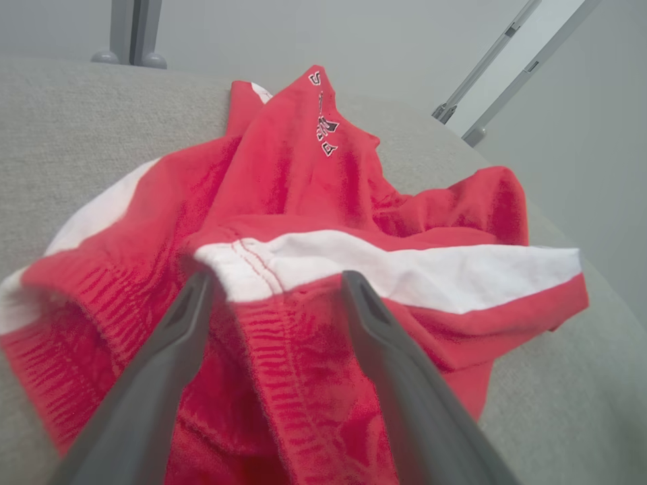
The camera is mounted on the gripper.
camera range to the point at (x=56, y=177)	137 mm
range to the point at (x=136, y=145)	177 mm
the point at (x=7, y=389) distance from lens	83 mm
the point at (x=145, y=143) observed depth	182 mm
